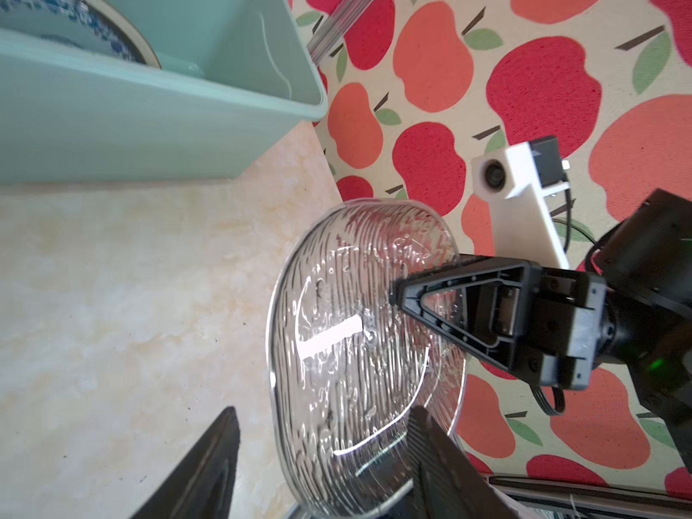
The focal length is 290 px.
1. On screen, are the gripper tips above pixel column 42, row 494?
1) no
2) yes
2
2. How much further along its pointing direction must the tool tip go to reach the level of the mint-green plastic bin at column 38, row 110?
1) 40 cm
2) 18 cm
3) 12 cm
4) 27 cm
2
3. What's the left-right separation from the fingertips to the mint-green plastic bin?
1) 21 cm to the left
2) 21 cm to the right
1
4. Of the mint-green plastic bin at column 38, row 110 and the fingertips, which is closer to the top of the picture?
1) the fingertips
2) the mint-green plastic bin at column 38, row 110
2
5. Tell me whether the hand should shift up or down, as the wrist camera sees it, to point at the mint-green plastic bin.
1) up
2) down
1
